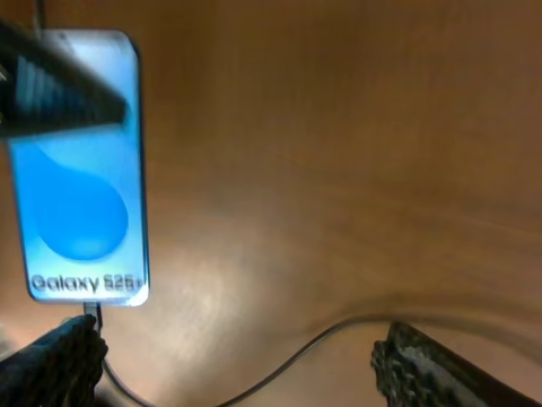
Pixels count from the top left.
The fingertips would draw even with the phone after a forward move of 117 millimeters.
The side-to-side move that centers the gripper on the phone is 92 millimeters left.
